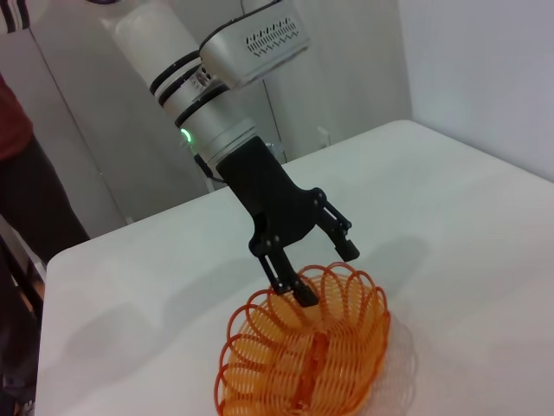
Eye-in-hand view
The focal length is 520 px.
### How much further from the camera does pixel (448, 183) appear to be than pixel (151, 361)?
16.5 cm

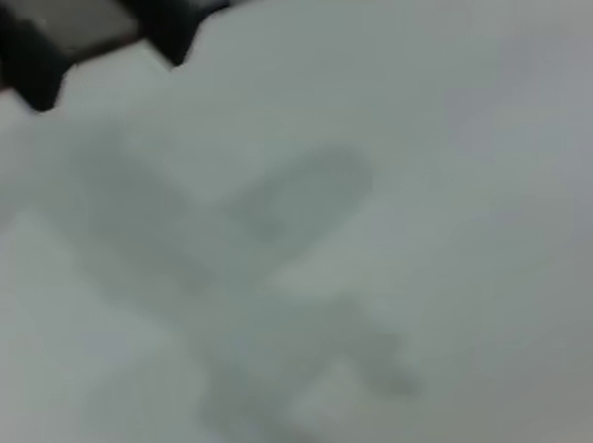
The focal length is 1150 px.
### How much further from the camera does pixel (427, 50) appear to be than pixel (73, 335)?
16.2 cm

